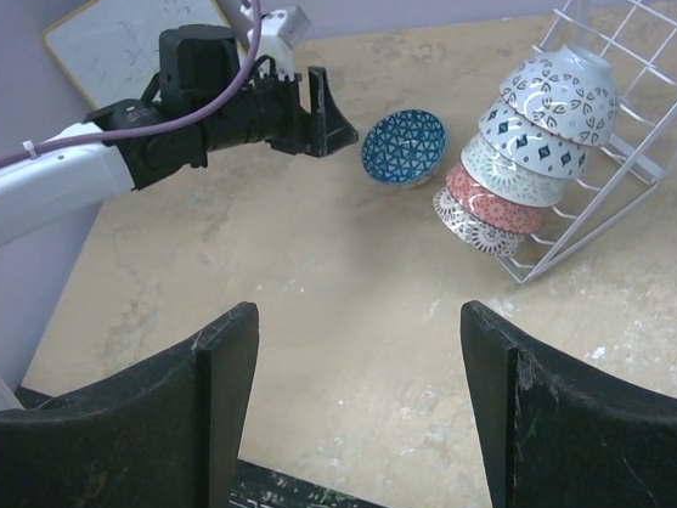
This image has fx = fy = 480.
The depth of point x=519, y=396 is 9.4 centimetres.
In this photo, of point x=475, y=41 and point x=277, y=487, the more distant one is point x=475, y=41.
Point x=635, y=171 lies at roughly 54.0 centimetres from the camera.
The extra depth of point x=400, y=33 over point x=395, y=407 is 23.9 centimetres.
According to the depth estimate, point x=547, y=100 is 40.2 centimetres from the camera.
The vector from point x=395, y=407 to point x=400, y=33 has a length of 59.7 centimetres.
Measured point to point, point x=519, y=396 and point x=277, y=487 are 55.0 centimetres apart.
